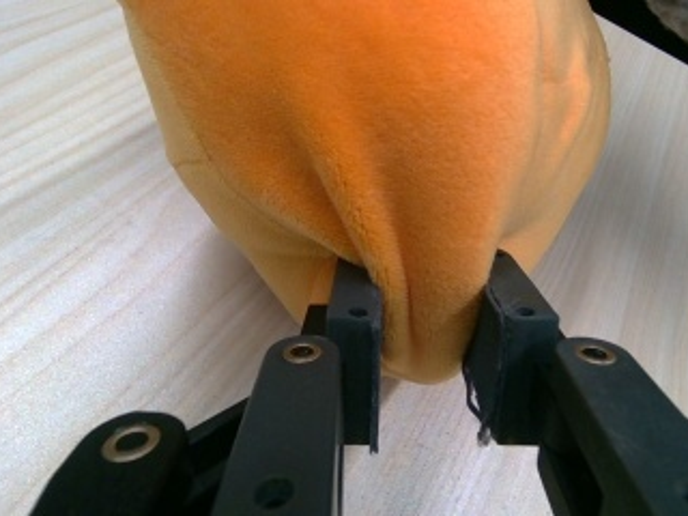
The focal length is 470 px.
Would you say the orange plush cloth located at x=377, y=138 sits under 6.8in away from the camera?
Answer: Yes.
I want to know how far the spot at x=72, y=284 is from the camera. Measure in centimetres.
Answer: 14.1cm.
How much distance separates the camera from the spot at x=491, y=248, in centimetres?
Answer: 8.1cm.
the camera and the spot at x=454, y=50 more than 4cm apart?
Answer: Yes.
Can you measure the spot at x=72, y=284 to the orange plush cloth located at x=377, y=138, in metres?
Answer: 0.111m.
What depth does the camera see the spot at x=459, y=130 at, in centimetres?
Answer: 7.0cm.
